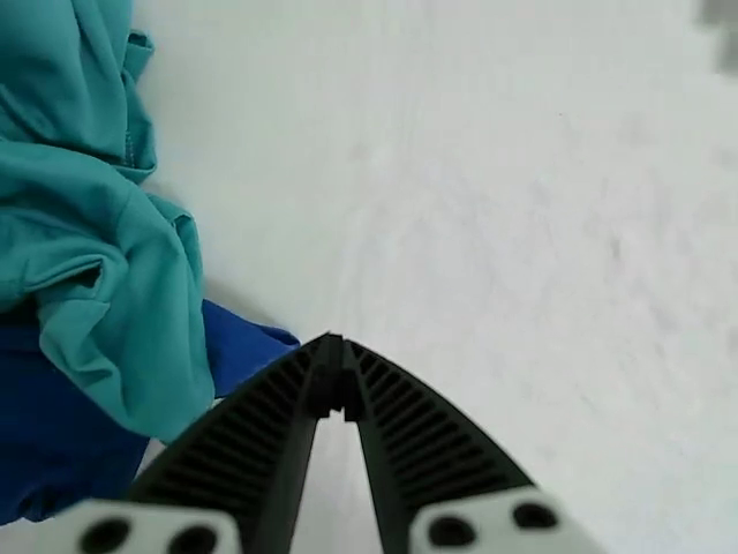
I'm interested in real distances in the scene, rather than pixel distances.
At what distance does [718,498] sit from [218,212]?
27.9 centimetres

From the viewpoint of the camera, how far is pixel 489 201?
228 mm

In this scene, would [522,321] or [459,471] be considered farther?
[522,321]

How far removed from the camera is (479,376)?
0.812ft

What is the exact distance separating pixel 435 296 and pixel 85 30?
173mm

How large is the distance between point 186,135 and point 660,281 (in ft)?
0.714

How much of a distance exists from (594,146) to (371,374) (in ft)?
0.525

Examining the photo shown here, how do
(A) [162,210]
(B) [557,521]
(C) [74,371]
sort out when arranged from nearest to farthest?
(B) [557,521]
(C) [74,371]
(A) [162,210]

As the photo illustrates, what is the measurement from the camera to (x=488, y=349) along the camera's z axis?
24.4cm

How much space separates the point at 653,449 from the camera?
25.3cm

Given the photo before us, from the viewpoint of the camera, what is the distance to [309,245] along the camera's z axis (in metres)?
0.236

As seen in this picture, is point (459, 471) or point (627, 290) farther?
point (627, 290)

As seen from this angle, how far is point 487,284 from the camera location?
0.776ft

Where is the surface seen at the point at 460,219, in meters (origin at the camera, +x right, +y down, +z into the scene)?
(0.041, -0.025, 0.230)

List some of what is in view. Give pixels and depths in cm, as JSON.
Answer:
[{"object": "crumpled teal shirt", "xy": [87, 231], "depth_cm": 19.3}, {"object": "blue shirt", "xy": [58, 438], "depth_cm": 23.6}]

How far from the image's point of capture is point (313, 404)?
115 millimetres

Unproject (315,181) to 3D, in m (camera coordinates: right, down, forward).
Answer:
(-0.023, -0.042, 0.229)

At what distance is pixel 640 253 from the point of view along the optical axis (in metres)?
0.230
